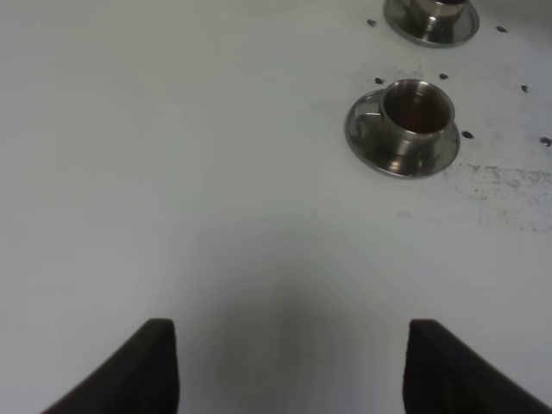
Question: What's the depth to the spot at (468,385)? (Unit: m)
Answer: 0.091 m

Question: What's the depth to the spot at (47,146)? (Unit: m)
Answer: 0.413 m

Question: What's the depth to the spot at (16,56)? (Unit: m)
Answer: 0.459 m

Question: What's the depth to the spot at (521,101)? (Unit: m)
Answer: 0.491 m

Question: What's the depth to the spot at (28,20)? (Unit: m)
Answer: 0.484 m

